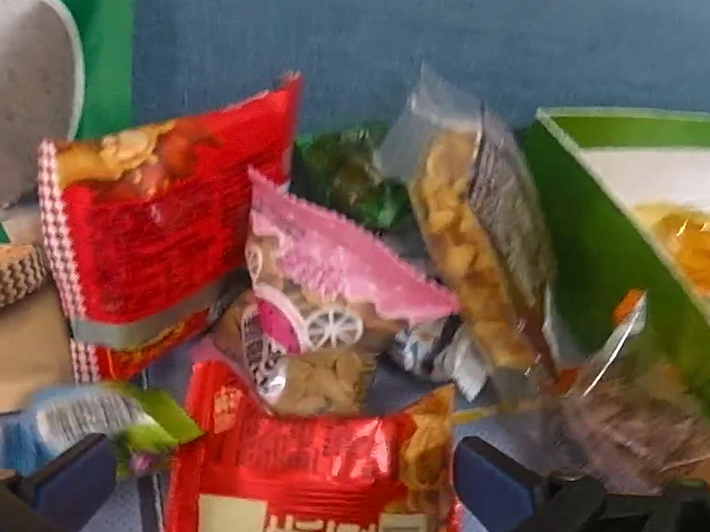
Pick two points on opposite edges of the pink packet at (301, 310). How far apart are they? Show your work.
Real size ≈ 5.3 cm
Endpoints: (253, 378), (361, 229)
Size in the image = √((361 - 253)² + (378 - 229)²) = 184 px
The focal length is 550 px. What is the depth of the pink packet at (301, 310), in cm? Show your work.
Depth = focal length · real size / size in the image = 550 · 5.3 / 184 = 15.8 cm
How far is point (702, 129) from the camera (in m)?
0.25
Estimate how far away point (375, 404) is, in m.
0.19
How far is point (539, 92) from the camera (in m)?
0.23
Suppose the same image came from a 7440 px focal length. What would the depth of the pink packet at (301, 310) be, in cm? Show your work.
Depth = focal length · real size / size in the image = 7440 · 5.3 / 184 = 214.3 cm
